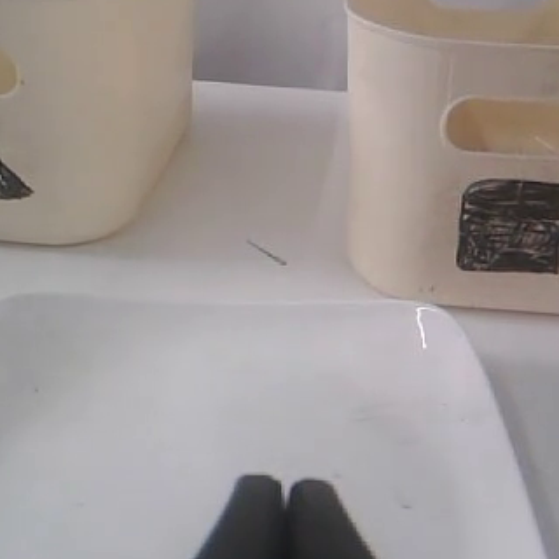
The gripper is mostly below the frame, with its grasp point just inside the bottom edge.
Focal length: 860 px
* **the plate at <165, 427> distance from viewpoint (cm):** 39
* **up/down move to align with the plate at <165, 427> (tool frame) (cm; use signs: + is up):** -12
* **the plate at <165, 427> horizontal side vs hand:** left
